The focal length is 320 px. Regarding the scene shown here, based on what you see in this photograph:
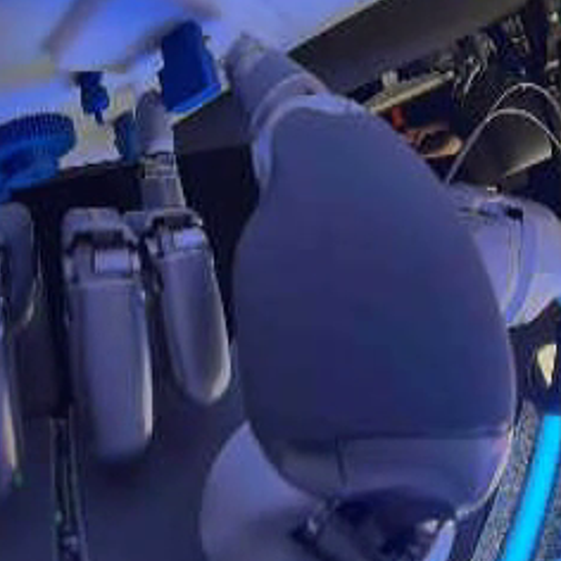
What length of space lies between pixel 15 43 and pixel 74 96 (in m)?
0.064

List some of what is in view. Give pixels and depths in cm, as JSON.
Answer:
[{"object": "small blue block", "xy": [186, 65], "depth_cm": 10.8}]

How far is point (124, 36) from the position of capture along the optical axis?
9.5cm

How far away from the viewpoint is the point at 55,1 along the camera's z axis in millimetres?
65

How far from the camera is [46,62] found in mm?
91

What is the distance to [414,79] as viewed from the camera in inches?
51.94

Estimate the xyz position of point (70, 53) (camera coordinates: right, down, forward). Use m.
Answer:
(-0.076, -0.063, 0.086)

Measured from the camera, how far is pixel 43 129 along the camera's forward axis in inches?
5.12

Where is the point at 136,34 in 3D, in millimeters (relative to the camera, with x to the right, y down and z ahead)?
(-55, -74, 98)

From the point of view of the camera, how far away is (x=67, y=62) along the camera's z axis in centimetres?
9.0

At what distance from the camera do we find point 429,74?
1.299 metres

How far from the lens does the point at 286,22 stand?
0.491ft
